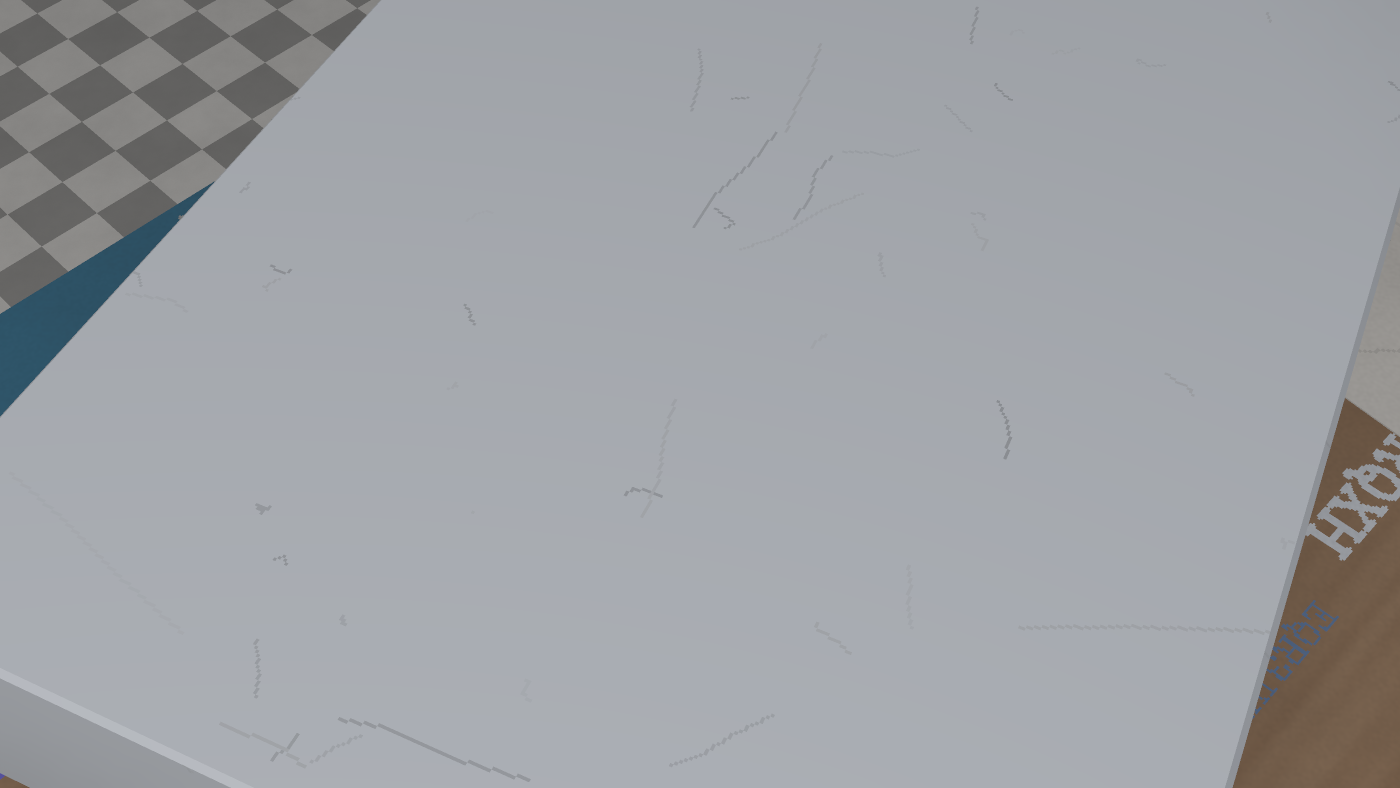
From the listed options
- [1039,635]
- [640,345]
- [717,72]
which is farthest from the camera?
[717,72]

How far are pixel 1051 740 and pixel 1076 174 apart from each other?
8.6 cm

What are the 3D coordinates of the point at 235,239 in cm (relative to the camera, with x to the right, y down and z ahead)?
(-6.2, -2.1, 21.9)

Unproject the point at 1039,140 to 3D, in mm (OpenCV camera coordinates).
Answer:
(47, -35, 229)

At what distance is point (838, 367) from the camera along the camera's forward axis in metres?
0.205

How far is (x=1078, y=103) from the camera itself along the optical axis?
23.4cm

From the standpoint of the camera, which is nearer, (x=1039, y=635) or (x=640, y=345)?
(x=1039, y=635)

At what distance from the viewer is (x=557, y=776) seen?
0.562ft

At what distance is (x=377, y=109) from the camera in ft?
0.770

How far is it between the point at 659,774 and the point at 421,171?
0.315 ft

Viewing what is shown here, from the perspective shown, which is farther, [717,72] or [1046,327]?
[717,72]

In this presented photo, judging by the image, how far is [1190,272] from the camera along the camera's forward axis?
0.214 meters

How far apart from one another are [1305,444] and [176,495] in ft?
0.441

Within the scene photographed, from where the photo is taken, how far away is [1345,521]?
239mm

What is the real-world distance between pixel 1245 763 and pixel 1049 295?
0.067 meters

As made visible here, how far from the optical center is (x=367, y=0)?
1579mm

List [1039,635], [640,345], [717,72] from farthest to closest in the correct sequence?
[717,72] → [640,345] → [1039,635]

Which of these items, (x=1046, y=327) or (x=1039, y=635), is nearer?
(x=1039, y=635)

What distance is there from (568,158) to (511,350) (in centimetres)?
3.5

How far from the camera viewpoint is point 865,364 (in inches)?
8.06

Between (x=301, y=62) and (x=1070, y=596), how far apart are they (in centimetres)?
144.1

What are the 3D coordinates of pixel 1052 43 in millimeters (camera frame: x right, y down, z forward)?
(52, -52, 242)

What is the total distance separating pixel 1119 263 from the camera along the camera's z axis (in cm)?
21.5
